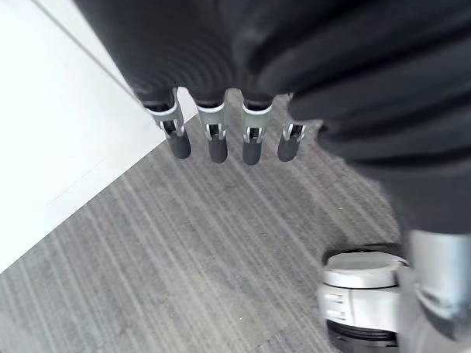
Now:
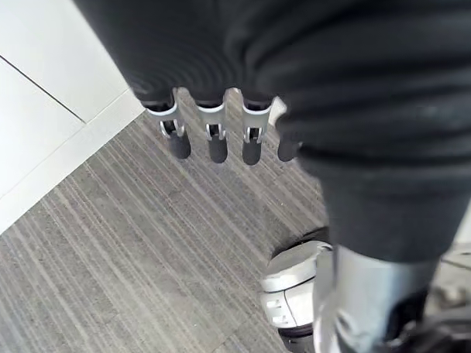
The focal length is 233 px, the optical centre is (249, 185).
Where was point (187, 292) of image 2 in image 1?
[235, 285]
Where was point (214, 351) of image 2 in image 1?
[258, 347]
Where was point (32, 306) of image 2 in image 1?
[97, 278]
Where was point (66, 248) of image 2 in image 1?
[128, 231]
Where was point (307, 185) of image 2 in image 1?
[371, 190]
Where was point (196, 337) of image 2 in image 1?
[241, 331]
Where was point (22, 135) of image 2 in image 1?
[101, 125]
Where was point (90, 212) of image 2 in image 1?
[151, 199]
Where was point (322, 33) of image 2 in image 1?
on the gripper
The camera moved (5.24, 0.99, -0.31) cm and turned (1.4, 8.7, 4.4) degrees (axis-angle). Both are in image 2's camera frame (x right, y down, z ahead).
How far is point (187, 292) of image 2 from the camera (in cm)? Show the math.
In image 1: (235, 285)
Lens distortion: small
Corrected for the turn = (235, 285) rotated by (-1.4, -8.7, -4.4) degrees = (207, 296)
Shift in x = 207 - 187 = 20 px
Pixels from centre = 207 - 249 = -42 px
Depth = (focal length × move right - pixels from centre × move ahead) / shift = (233 × 5.24 - (-42) × (-0.31)) / 20 = (1220.92 - 13.02) / 20 = 1207.9 / 20 = 60.4 cm
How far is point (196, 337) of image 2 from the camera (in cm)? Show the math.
In image 1: (241, 331)
Lens distortion: small
Corrected for the turn = (241, 331) rotated by (-1.4, -8.7, -4.4) degrees = (217, 343)
Shift in x = 217 - 196 = 21 px
Pixels from centre = 217 - 249 = -32 px
Depth = (focal length × move right - pixels from centre × move ahead) / shift = (233 × 5.24 - (-32) × (-0.31)) / 21 = (1220.92 - 9.92) / 21 = 1211 / 21 = 57.7 cm
